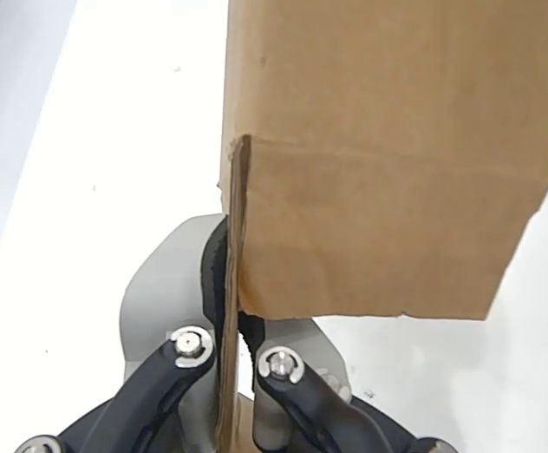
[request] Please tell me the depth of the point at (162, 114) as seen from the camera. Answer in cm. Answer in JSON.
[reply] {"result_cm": 44.2}
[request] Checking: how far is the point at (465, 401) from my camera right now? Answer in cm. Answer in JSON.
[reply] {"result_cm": 23.5}
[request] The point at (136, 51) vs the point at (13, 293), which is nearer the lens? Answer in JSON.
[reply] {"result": "point at (13, 293)"}
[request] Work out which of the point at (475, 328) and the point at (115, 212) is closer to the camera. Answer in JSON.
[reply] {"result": "point at (475, 328)"}
